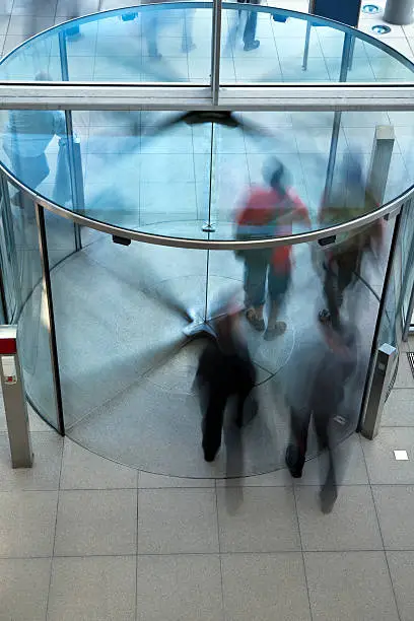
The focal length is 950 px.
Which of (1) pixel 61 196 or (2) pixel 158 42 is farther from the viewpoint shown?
(2) pixel 158 42

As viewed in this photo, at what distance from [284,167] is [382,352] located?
1.54m

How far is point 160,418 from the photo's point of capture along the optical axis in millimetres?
7527

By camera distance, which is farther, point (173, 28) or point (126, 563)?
point (173, 28)

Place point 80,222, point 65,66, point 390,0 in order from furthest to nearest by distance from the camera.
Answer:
point 390,0
point 65,66
point 80,222

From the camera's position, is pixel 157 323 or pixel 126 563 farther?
pixel 157 323

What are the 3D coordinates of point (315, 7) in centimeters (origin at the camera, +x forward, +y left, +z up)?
(798, -91, 255)

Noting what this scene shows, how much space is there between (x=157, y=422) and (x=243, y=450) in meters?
0.72

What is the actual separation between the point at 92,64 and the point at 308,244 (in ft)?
9.43

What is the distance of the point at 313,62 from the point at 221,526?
3589 millimetres

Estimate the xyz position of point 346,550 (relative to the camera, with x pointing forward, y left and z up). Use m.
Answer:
(6.63, -0.97, -1.68)

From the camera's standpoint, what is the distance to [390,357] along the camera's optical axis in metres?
6.93

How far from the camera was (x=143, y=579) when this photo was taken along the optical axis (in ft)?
21.0

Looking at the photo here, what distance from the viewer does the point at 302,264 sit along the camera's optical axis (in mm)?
8945

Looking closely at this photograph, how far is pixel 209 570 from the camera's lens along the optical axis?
254 inches

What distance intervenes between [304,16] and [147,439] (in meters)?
3.66

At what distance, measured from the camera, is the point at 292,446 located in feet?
23.4

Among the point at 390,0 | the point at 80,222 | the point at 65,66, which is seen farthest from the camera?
the point at 390,0

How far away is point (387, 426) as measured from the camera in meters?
7.54

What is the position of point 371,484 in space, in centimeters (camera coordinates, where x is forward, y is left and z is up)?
(709, -123, -130)

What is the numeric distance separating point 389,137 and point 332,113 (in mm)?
448

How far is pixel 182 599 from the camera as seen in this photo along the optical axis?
6.29m

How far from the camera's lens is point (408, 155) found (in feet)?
22.7
